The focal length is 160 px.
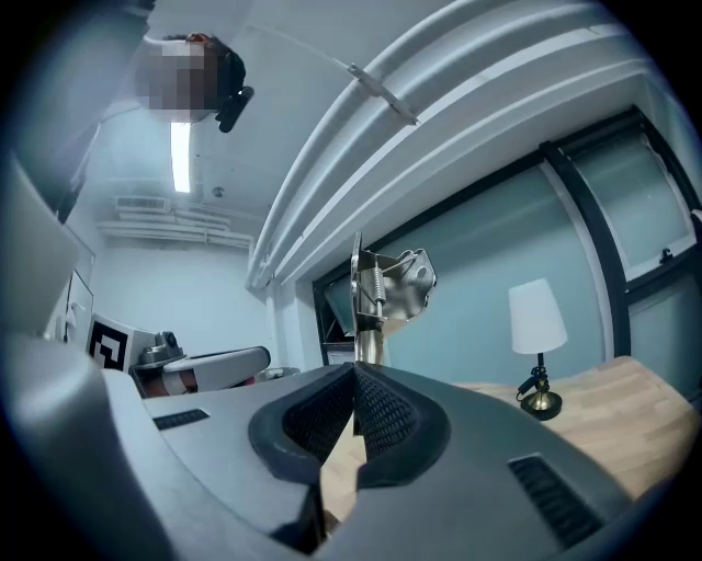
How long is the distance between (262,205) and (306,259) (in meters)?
1.577

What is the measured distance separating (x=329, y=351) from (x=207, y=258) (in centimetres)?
249.5

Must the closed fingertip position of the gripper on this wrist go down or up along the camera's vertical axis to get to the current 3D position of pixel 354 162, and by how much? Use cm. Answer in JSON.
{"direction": "up", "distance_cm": 73.8}

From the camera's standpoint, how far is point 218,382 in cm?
12.1

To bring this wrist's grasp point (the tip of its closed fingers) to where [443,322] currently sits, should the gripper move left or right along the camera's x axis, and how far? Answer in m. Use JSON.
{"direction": "right", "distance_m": 0.616}

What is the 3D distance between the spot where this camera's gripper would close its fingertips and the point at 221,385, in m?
0.135

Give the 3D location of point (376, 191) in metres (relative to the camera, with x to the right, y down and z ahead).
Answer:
(0.163, -0.638, 1.084)

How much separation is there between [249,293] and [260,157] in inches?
82.34

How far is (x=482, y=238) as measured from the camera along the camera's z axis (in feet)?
2.789

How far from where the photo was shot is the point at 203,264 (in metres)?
2.163

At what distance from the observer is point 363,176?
0.980 meters

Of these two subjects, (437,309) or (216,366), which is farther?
(437,309)

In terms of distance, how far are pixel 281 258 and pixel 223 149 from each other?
5.464 feet

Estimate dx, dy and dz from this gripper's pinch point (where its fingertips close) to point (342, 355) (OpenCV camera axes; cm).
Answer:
(-12.2, 82.7, 175.2)

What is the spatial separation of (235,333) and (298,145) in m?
2.839

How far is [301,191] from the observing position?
3.351 feet

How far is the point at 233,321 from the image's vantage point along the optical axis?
224.3cm

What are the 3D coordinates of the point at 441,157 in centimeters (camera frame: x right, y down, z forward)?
(47.4, -67.1, 71.0)

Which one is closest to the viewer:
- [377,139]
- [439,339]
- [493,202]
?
[377,139]

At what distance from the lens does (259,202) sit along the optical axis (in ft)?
7.944

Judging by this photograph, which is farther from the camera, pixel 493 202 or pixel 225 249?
pixel 225 249

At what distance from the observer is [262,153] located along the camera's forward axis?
5.511 ft

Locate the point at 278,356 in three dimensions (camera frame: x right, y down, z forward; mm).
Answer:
(-1123, 1123, 2214)

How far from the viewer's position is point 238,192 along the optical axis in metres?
2.120

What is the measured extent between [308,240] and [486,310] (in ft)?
5.231

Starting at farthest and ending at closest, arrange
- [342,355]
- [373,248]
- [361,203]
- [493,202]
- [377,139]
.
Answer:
[342,355] > [373,248] > [361,203] > [493,202] > [377,139]

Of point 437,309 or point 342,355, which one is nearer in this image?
point 437,309
